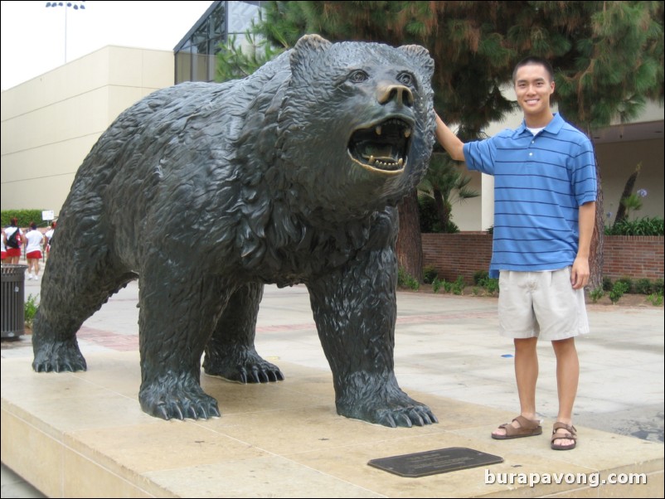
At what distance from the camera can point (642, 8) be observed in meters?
13.0

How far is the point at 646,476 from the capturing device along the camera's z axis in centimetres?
317

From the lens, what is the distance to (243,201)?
3742mm

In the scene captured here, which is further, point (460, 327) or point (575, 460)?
point (460, 327)

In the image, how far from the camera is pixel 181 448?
3348mm

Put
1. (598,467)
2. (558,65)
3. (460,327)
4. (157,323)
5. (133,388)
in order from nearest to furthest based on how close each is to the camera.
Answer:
(598,467), (157,323), (133,388), (460,327), (558,65)

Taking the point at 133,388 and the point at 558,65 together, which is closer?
the point at 133,388

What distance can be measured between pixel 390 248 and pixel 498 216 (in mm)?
611

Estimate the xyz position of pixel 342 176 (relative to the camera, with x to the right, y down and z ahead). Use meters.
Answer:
(0.04, -0.29, 3.24)

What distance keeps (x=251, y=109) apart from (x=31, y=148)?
35.8 meters

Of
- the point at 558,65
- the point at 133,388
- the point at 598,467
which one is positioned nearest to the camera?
the point at 598,467

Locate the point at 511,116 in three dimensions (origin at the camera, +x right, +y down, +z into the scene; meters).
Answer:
(4.11, -3.06, 18.72)

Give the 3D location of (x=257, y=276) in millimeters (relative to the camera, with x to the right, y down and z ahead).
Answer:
(-365, 131, 3957)

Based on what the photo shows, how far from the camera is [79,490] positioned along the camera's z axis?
11.2 feet

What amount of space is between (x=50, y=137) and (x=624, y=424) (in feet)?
110

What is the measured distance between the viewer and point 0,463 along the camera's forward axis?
4.36 metres

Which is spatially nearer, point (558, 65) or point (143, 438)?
point (143, 438)

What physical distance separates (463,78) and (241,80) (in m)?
11.4

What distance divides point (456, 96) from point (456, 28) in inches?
56.3

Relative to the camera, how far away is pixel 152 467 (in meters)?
3.04

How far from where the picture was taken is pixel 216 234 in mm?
3721

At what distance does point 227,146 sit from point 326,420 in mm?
1401

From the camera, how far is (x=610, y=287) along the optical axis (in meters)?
15.5
